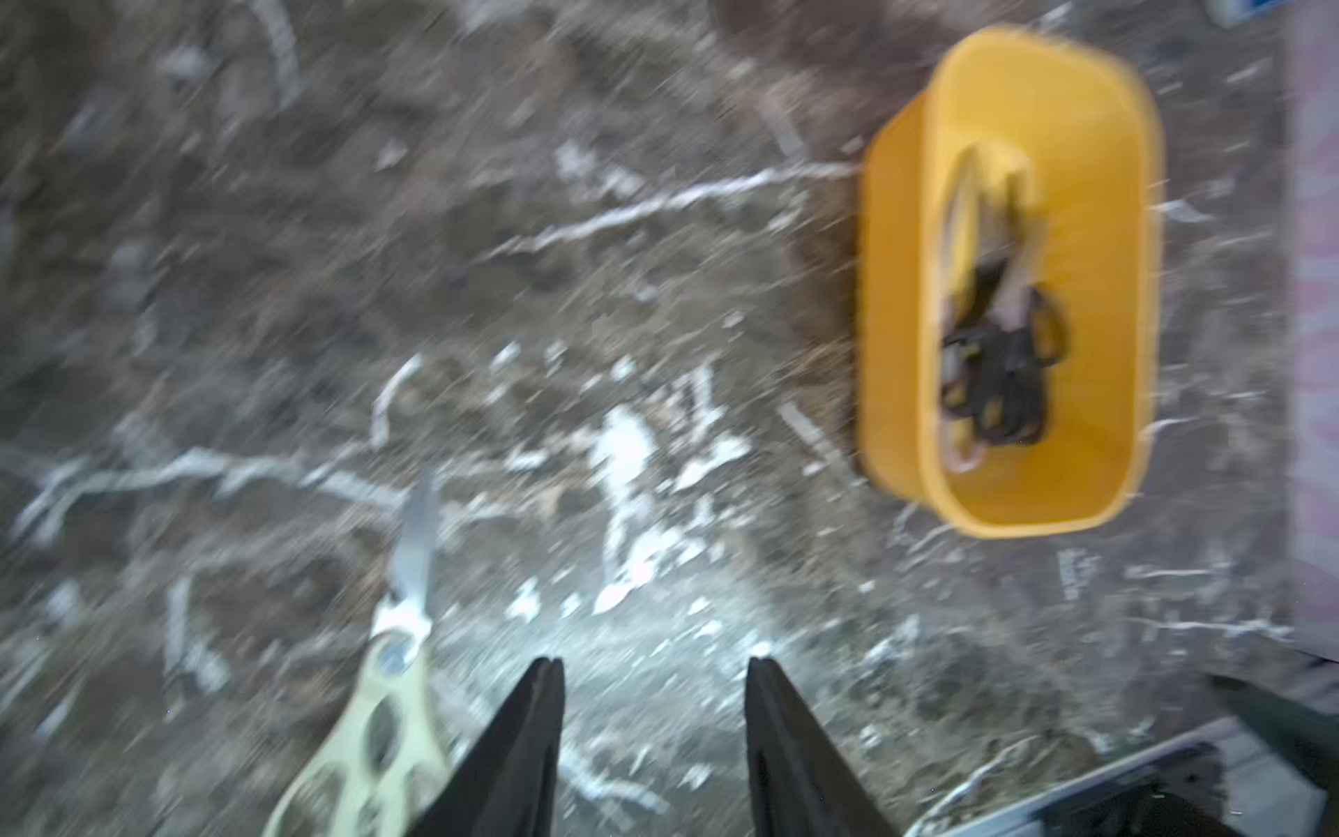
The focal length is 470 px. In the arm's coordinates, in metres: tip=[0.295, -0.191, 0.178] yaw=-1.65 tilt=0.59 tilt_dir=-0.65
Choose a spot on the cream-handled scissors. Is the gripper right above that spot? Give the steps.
Cream-handled scissors: at (383, 757)
Going straight down, the gripper lands at: (552, 526)
Gap right in the image ≈ -0.078 m
Gap up in the image ≈ -0.096 m
Image right, in the arm's axes = (cos(yaw), sin(yaw)) = (cos(-1.65), sin(-1.65)) = (-0.079, -0.997)
Image up, in the arm's axes = (-sin(yaw), cos(yaw)) = (0.997, -0.079)
Move = gap right · image right + gap up · image up = -0.078 · (-0.079, -0.997) + (-0.096) · (0.997, -0.079) = (-0.090, 0.085) m
Goal = tip + move = (0.295, -0.191) + (-0.090, 0.085) = (0.205, -0.106) m
Distance to move = √((-0.090)² + 0.085²) = 0.124 m
Lined up (within 0.02 m)? 0.124 ≥ 0.02, so no
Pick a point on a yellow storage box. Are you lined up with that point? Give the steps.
Yellow storage box: at (1048, 109)
Going straight down, the gripper lands at: (552, 526)
Gap right in the image ≈ 0.291 m
Gap up in the image ≈ 0.229 m
Image right, in the arm's axes = (cos(yaw), sin(yaw)) = (cos(-1.65), sin(-1.65)) = (-0.079, -0.997)
Image up, in the arm's axes = (-sin(yaw), cos(yaw)) = (0.997, -0.079)
Move = gap right · image right + gap up · image up = 0.291 · (-0.079, -0.997) + 0.229 · (0.997, -0.079) = (0.205, -0.308) m
Goal = tip + move = (0.295, -0.191) + (0.205, -0.308) = (0.500, -0.499) m
Distance to move = √(0.205² + (-0.308)²) = 0.370 m
Lined up (within 0.02 m)? 0.370 ≥ 0.02, so no
